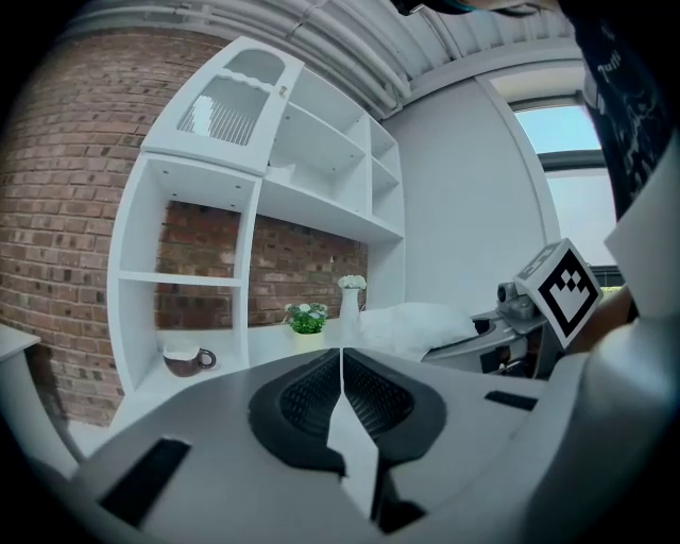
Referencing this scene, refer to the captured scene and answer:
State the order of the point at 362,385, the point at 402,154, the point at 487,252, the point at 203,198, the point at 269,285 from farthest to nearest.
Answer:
the point at 402,154 > the point at 487,252 > the point at 269,285 > the point at 203,198 > the point at 362,385

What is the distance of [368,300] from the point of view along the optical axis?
0.918 metres

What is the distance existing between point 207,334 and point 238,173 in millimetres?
478

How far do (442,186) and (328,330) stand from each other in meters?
1.144

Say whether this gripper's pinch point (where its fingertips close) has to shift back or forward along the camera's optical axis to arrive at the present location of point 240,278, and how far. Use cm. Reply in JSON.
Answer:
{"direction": "forward", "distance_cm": 19.9}

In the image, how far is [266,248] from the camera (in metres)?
0.631

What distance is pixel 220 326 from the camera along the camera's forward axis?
0.500 metres

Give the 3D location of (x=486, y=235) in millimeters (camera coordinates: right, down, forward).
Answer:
(837, -204, 720)

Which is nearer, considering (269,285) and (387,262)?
(269,285)

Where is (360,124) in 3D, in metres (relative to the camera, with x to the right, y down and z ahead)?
(0.106, -0.746, 0.646)

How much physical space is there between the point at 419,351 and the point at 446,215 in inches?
41.79

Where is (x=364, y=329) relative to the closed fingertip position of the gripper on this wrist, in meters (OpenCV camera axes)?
(0.016, 0.004, 0.038)

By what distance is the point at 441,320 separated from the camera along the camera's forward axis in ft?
0.440

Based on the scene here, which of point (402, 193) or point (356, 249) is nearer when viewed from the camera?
point (402, 193)

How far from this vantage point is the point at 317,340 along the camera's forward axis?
53.5 centimetres

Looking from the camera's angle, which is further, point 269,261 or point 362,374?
point 269,261

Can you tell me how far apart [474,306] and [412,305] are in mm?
927

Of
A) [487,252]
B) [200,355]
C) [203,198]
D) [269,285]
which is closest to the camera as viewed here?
[200,355]

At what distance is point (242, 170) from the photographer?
0.970ft

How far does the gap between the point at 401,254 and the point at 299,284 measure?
1.719ft

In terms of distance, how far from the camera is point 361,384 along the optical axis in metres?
0.081

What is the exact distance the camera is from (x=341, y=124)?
69.4 centimetres

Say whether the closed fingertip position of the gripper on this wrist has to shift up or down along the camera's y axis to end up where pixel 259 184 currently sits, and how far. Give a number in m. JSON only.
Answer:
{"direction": "up", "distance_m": 0.256}

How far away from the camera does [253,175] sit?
0.314 meters

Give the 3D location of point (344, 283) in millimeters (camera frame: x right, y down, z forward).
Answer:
(20, 51, 666)

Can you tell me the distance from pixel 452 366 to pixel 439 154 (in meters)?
1.367

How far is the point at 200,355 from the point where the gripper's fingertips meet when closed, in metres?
0.413
